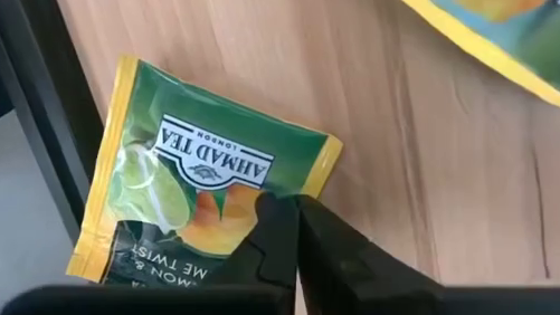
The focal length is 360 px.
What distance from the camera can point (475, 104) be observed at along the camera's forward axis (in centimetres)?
8.2

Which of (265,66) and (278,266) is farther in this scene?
(265,66)

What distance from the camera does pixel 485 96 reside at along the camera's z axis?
8.1 centimetres

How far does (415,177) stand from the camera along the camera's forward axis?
8.9 cm

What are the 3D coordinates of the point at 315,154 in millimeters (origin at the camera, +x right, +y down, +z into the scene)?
(9, -1, 94)

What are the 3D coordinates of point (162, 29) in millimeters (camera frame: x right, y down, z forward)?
(-31, -33, 92)

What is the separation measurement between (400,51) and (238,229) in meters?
0.062

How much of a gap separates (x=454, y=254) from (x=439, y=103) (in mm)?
40

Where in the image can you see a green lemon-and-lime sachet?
(193, 194)

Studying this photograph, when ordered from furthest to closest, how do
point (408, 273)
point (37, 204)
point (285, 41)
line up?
point (37, 204)
point (285, 41)
point (408, 273)

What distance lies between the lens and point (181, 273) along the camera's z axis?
0.108 m

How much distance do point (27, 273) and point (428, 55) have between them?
53.13 inches

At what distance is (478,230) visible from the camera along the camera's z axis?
9.0 cm

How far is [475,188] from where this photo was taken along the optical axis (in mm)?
87

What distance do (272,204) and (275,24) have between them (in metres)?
0.046

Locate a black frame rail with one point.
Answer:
(21, 86)

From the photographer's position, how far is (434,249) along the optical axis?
9.5 centimetres

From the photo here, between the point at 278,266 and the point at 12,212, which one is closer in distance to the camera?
the point at 278,266

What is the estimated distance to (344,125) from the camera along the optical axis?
90 millimetres
